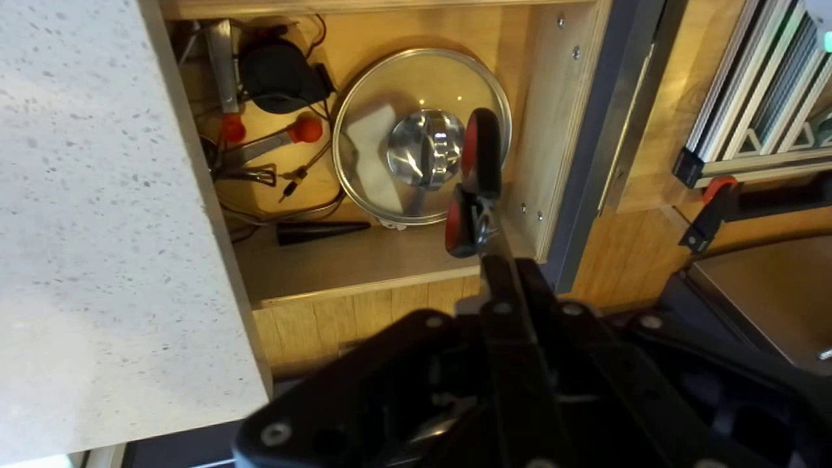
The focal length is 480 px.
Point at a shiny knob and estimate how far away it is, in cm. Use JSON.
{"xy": [419, 150], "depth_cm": 43.2}
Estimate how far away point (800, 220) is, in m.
1.99
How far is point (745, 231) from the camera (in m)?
1.96
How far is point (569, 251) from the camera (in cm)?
45.6
